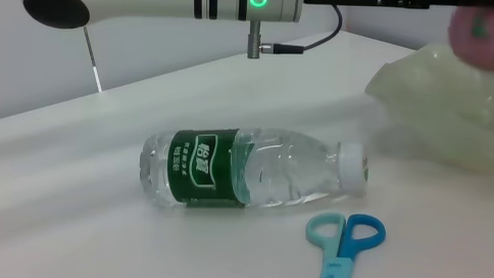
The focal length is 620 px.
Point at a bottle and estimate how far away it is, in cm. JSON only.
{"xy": [245, 167], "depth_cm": 47.3}
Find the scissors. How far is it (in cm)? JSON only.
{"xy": [341, 248], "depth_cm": 41.1}
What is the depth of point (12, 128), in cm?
80.0
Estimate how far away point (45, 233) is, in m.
0.514
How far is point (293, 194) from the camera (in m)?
0.482
